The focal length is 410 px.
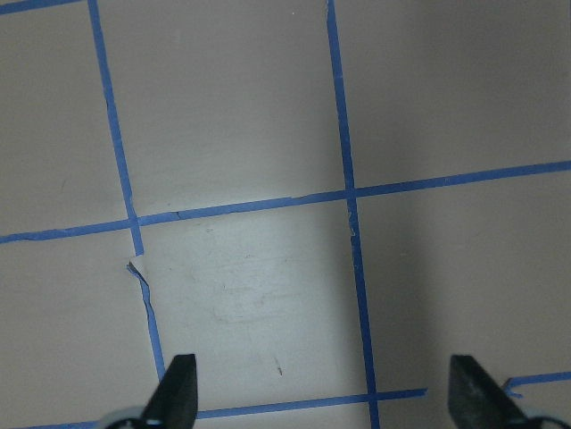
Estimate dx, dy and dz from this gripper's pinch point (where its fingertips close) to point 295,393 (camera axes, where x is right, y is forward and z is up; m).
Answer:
(-0.003, 0.327, -0.151)

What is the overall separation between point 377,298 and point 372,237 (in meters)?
0.071

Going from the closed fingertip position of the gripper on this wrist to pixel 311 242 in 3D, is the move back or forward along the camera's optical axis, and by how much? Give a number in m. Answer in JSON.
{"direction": "forward", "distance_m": 0.299}

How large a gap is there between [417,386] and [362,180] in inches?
9.79

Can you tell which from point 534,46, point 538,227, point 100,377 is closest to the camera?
point 534,46

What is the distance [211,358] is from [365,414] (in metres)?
0.192

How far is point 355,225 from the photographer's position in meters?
0.454

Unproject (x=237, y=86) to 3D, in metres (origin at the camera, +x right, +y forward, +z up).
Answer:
(-0.053, 0.437, 0.137)

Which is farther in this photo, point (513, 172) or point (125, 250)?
point (125, 250)

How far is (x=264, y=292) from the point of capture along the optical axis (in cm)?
47.0

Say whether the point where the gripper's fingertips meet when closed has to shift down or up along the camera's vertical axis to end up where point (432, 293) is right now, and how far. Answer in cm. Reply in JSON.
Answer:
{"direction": "down", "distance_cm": 2.9}

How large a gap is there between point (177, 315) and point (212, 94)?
9.86 inches

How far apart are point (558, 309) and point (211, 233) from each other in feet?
1.298

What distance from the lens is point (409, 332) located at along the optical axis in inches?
18.53

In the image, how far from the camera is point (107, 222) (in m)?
0.464

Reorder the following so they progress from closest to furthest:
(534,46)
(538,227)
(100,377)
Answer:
(534,46) < (538,227) < (100,377)

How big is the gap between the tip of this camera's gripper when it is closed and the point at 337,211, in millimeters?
302

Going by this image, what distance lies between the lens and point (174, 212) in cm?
46.0

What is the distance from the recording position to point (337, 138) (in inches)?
17.37

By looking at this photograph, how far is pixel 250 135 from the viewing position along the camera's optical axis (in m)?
0.444

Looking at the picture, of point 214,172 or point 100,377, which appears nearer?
point 214,172

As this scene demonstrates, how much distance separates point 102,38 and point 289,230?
0.928 ft

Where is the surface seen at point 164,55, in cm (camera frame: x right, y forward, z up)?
(-13.0, 43.5, 16.8)

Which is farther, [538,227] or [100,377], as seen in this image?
[100,377]

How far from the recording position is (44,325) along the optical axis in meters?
0.485

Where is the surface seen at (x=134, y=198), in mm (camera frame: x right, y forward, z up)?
(-170, 459, 19)

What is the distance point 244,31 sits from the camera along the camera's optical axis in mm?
428
